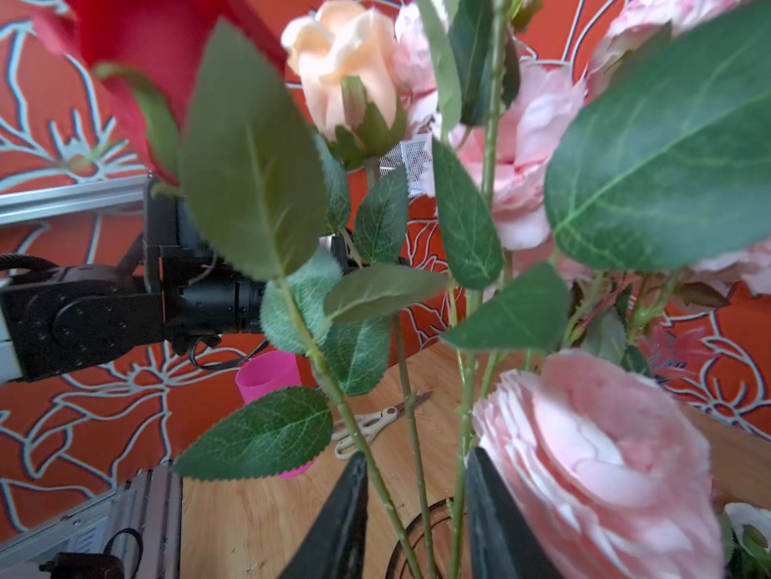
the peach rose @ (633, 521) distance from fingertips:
6.1 cm
